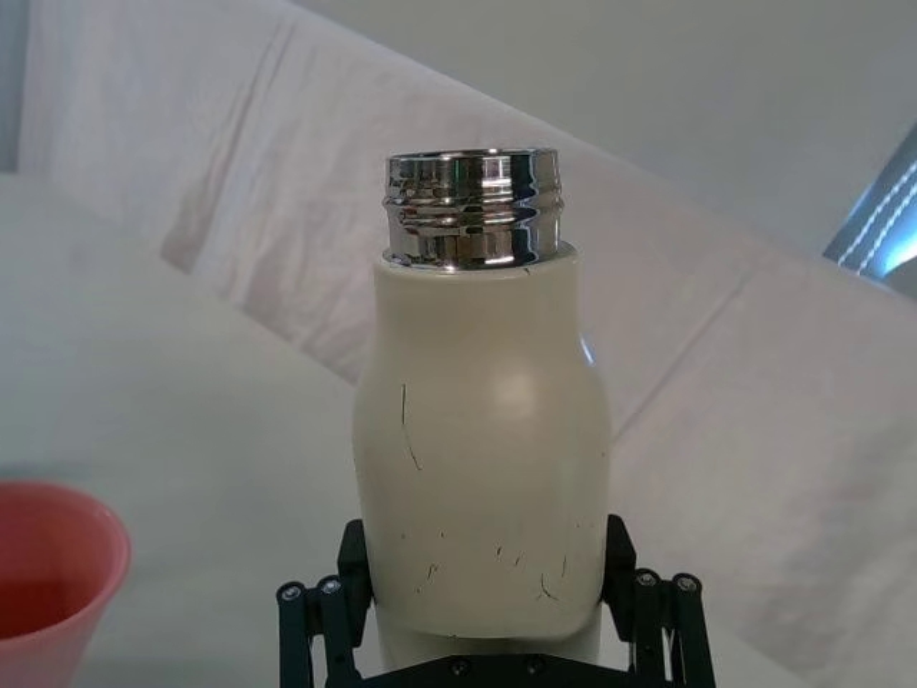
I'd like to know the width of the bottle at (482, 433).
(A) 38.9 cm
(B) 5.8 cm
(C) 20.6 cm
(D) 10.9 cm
(B) 5.8 cm

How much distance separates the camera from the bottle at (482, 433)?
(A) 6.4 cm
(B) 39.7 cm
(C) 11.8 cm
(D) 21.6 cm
(C) 11.8 cm

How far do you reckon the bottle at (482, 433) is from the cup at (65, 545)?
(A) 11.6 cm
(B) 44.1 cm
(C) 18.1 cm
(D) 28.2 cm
(C) 18.1 cm

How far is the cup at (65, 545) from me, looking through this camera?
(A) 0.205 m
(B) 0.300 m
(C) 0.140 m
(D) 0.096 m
(A) 0.205 m

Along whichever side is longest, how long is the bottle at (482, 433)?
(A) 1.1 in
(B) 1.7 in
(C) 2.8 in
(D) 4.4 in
(D) 4.4 in

